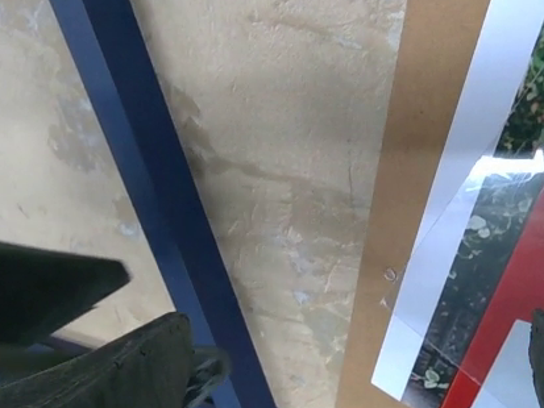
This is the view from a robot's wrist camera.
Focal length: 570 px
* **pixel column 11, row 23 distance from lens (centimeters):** 29.4
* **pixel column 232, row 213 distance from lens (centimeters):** 24.8
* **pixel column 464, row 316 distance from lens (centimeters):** 18.4
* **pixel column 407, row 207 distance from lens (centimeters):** 18.2
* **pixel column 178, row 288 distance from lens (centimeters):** 26.5
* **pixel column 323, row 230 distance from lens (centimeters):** 21.7
